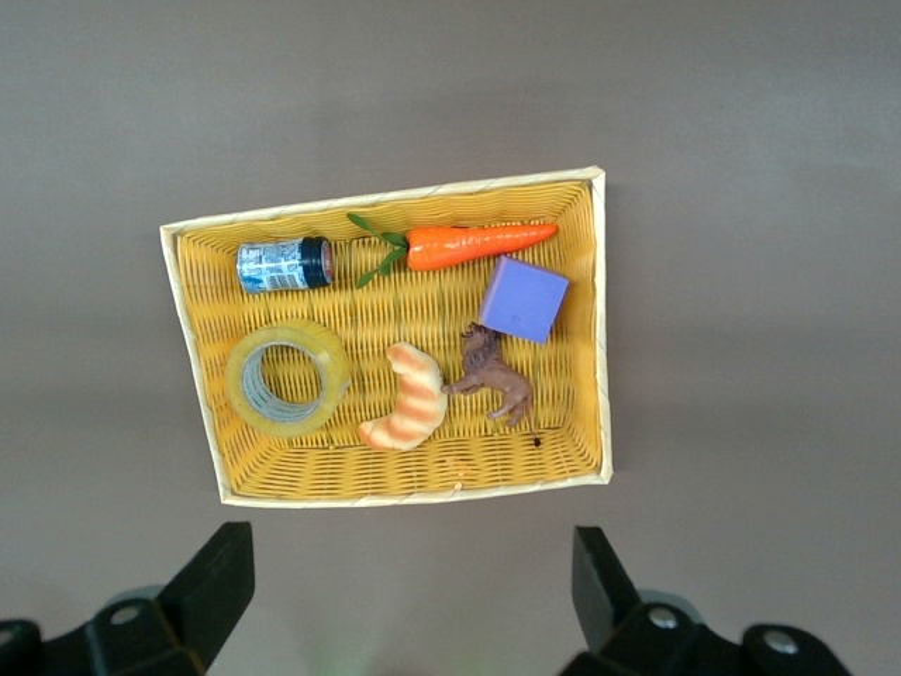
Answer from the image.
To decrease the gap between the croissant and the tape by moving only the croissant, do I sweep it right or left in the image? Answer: left
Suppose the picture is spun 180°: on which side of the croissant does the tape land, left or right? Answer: right
